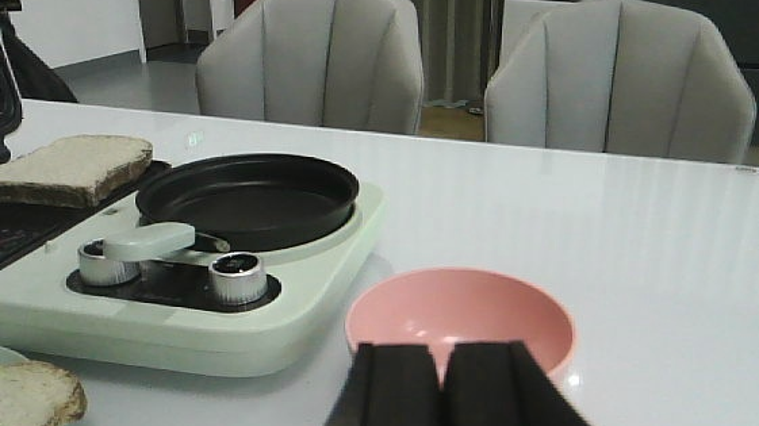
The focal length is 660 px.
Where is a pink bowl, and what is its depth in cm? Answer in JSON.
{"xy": [440, 309], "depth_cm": 43.5}
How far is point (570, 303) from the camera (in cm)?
51.9
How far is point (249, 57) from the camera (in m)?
1.374
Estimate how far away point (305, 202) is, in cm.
55.1
